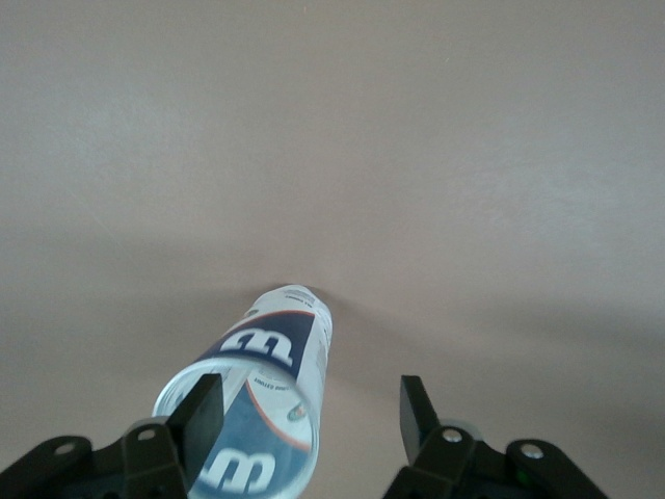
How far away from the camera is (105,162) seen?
1.237ft

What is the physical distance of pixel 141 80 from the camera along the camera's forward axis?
0.368 m

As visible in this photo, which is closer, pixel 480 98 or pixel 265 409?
pixel 265 409

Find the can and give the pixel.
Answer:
[265, 400]

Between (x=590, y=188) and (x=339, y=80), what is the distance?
0.807ft

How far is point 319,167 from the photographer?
368mm

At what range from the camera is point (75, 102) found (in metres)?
0.373

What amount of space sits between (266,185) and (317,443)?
0.254 m

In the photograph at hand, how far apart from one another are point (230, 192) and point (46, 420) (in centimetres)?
30.1

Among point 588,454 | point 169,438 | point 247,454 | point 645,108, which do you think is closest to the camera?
point 169,438

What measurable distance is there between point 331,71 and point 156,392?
35.0 cm

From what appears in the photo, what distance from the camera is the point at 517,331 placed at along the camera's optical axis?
0.375m

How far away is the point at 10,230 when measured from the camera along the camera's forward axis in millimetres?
388

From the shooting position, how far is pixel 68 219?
384 mm

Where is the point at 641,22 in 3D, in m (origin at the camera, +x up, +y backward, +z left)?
(0.198, -0.344, -0.262)

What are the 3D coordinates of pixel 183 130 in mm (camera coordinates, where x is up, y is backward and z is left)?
(114, -371, 141)

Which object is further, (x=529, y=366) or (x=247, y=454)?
(x=529, y=366)

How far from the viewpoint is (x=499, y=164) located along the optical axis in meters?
0.361
